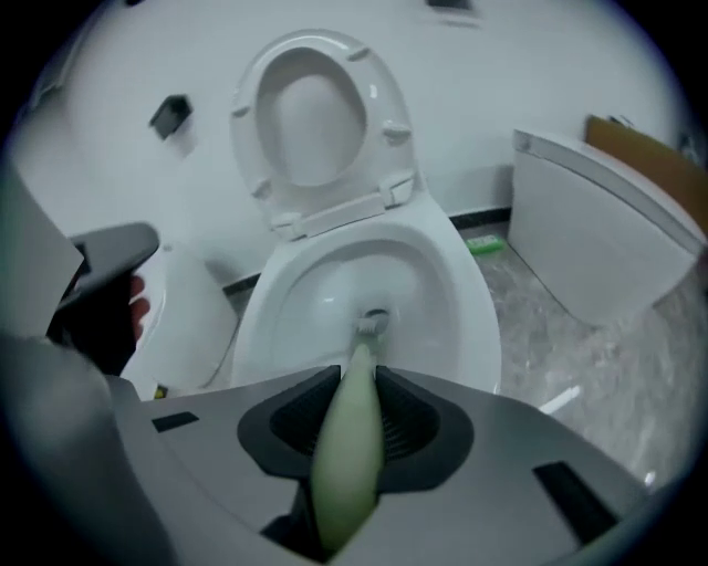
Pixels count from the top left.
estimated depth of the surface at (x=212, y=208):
25.8in
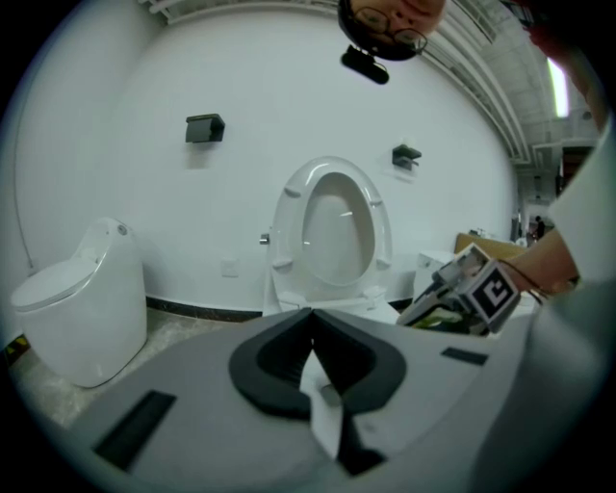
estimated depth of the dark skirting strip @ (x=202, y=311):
28.2in
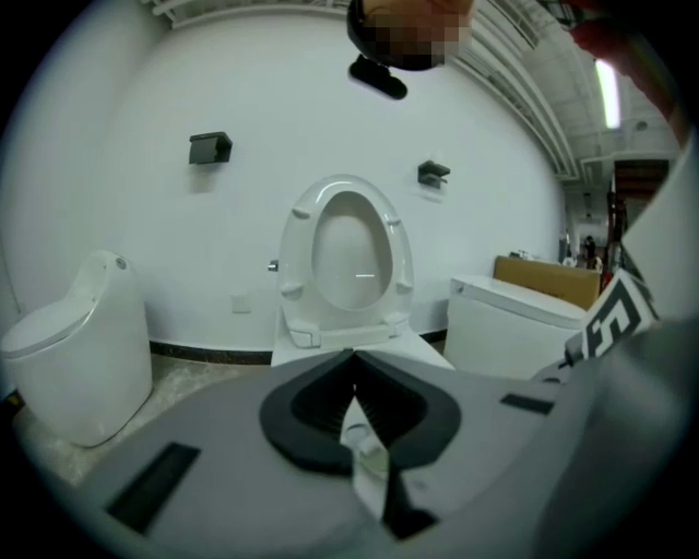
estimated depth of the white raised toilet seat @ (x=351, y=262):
17.9in
